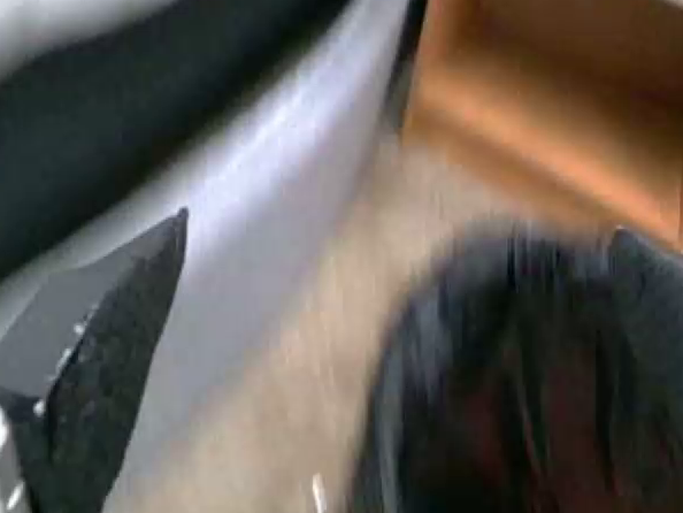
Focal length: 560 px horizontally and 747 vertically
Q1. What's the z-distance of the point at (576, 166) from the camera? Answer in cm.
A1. 79.5 cm

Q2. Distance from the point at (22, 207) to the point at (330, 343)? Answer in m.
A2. 0.376 m

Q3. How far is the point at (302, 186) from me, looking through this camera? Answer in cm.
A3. 54.3 cm

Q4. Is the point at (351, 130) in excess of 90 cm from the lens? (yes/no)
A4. no

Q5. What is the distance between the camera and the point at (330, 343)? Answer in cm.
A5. 64.2 cm

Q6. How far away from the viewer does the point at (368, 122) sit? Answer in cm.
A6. 72.3 cm

